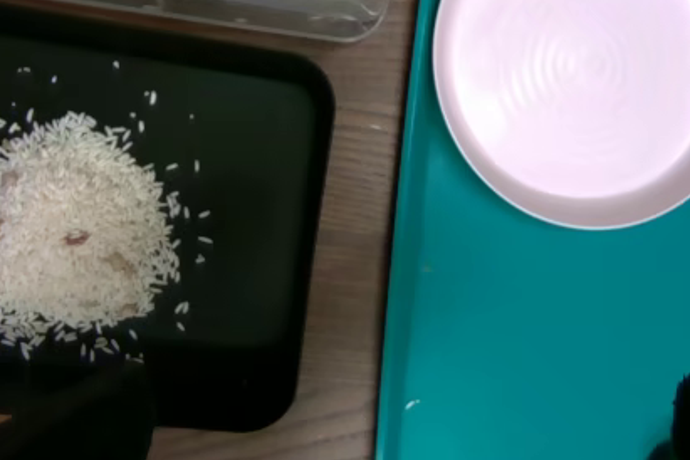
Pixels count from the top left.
(1) Operator check: the teal tray near column 554, row 323 left or right of TCP? Reply in plain English.
Solution: For alignment with the teal tray near column 554, row 323, the direction of travel is right.
(2) Where does the black tray near column 256, row 94 sit laterally compared with the fingertips? [cm] Reply in plain English.
Solution: The left-right offset of the black tray near column 256, row 94 with respect to the end effector is 8.5cm left.
(3) tcp to the black tray near column 256, row 94 along the approach axis, how far
[cm] Reply in plain English.
Solution: The approach depth from the fingertips to the black tray near column 256, row 94 is about 21.3cm.
(4) Give the depth of the teal tray near column 554, row 323 relative to the camera. [cm] Reply in plain English.
Solution: Judging by eye, the teal tray near column 554, row 323 is 32.3cm from the camera.
